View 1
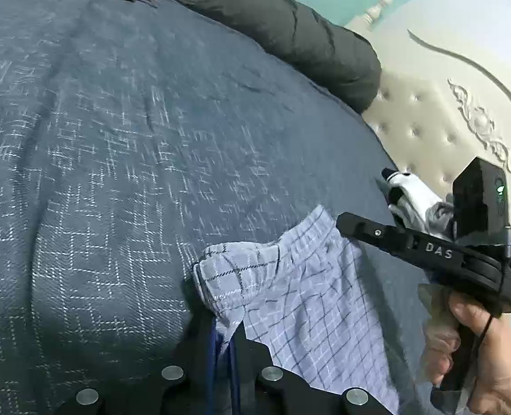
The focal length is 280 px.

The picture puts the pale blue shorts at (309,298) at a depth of 18.3 cm.
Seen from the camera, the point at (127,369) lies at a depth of 9.4 cm.
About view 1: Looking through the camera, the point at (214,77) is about 34.4 cm away.
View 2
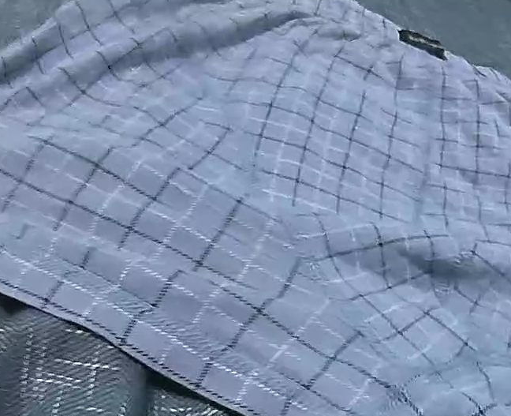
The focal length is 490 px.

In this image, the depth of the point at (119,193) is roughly 14.5 cm.
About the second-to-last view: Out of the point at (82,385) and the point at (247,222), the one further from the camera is the point at (247,222).
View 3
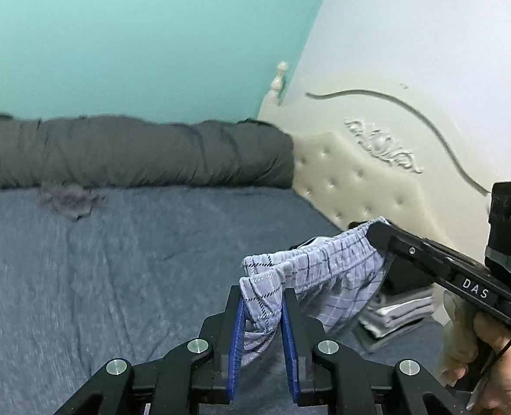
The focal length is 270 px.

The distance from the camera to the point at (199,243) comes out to 77.7 cm.
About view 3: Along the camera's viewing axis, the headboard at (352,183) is 100.7 cm out.
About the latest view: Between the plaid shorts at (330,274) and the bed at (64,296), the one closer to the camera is the plaid shorts.
